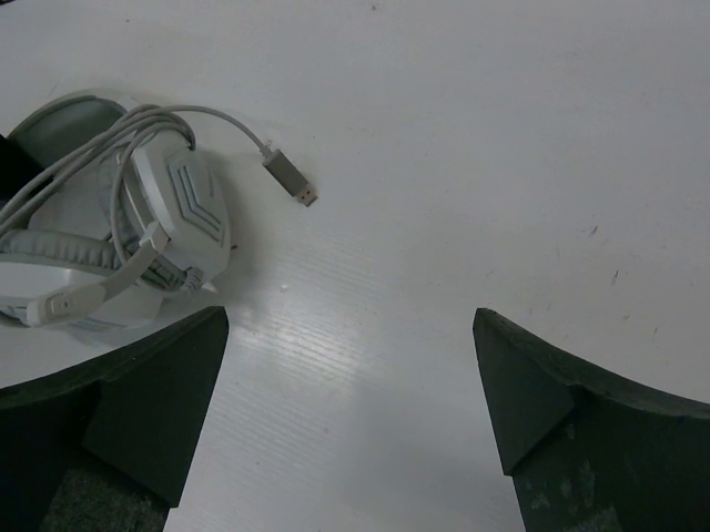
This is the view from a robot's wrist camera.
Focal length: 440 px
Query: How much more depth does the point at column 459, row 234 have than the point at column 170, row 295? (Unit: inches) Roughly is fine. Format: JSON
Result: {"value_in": 2}
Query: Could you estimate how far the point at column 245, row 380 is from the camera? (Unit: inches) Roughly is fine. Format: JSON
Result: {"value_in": 12}
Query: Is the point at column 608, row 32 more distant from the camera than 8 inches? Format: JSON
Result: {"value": true}
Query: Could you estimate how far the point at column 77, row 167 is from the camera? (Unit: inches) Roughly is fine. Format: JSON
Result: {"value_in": 11}
